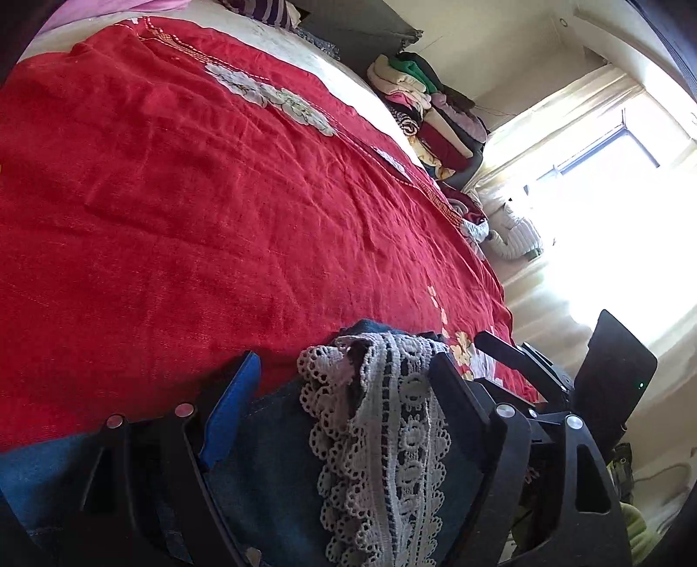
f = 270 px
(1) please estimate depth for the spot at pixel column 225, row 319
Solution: Around 10.5 centimeters.
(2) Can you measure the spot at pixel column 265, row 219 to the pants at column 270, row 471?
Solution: Roughly 13.1 centimeters.
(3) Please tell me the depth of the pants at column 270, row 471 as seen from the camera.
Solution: Approximately 8.4 centimeters.
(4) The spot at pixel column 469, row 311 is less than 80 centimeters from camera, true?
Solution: Yes
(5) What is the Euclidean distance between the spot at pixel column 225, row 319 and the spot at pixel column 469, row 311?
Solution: It comes to 33.1 centimeters.
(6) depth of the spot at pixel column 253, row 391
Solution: 9.6 centimeters from the camera.
